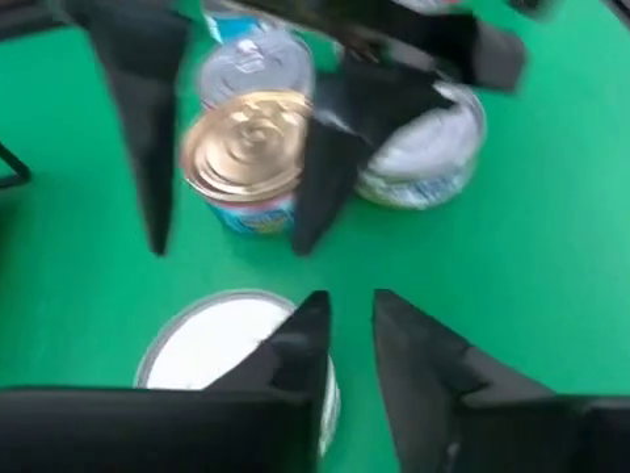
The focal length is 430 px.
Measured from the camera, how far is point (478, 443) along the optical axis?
54mm

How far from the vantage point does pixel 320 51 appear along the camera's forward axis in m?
0.350

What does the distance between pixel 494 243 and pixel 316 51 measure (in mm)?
219

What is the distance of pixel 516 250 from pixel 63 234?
0.283m

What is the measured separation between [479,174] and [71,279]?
260 mm

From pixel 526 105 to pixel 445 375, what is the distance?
0.272 meters

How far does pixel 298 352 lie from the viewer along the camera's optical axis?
0.237 ft

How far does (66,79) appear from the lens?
39.6 centimetres

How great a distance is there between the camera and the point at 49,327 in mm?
244

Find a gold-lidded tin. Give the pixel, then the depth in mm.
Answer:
[252, 150], 241 mm

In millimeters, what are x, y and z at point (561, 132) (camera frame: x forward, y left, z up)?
(268, -154, 65)

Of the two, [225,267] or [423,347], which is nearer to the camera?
[423,347]

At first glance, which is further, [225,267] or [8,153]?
[8,153]

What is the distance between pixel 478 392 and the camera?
61mm

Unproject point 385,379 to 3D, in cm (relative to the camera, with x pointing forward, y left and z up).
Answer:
(8.9, -1.5, -3.0)

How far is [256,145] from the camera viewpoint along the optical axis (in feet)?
0.796

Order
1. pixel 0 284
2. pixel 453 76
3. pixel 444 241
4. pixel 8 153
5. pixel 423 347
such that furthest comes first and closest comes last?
pixel 8 153, pixel 0 284, pixel 444 241, pixel 453 76, pixel 423 347

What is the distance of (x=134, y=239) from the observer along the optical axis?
272 mm
